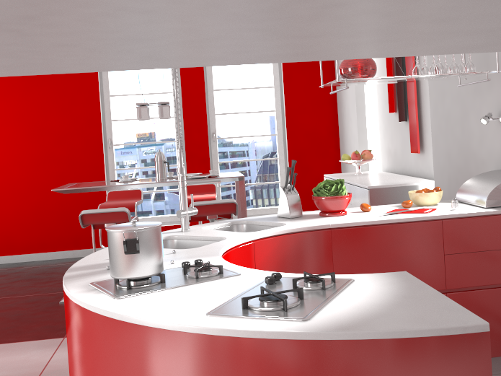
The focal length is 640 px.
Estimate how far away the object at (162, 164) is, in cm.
609.7
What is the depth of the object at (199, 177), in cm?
590.4
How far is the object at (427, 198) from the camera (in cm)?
382.9
